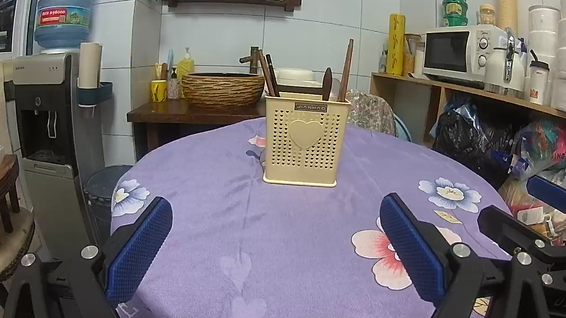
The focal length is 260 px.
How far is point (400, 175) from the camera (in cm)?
50.0
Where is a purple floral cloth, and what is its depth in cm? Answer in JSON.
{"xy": [267, 284], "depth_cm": 22.6}
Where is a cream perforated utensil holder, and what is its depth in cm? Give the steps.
Pixel: (304, 126)
Opposite edges: (266, 136), (342, 142)
Size in pixels = √((342 - 266)² + (142 - 136)²) = 76 px
Real size ≈ 13.0 cm
Depth = focal length × real size / size in pixels = 260 × 13.0 / 76 = 44.5 cm
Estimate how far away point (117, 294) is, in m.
0.06
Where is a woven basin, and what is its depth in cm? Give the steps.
Pixel: (217, 90)
Opposite edges: (223, 73), (223, 108)
Size in pixels = 108 - 73 = 35 px
Real size ≈ 14.2 cm
Depth = focal length × real size / size in pixels = 260 × 14.2 / 35 = 105.5 cm
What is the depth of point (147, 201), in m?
0.35
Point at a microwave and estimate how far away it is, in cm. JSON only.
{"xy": [456, 52], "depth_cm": 92.0}
